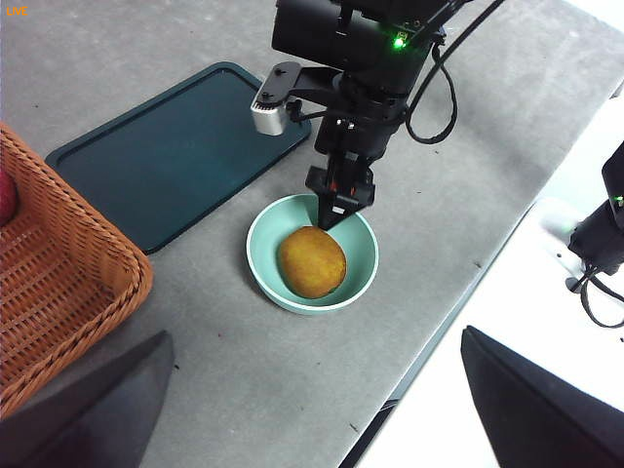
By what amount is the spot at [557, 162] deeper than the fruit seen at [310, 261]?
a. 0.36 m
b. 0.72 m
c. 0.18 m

c

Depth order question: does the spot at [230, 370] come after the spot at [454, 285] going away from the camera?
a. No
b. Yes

a

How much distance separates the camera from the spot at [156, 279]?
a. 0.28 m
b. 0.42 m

b

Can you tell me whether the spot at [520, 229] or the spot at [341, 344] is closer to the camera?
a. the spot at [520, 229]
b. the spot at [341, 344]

b

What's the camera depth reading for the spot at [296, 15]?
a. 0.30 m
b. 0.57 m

a

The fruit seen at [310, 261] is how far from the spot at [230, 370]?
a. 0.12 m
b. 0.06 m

a

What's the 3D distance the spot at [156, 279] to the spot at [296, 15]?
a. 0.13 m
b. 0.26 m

b

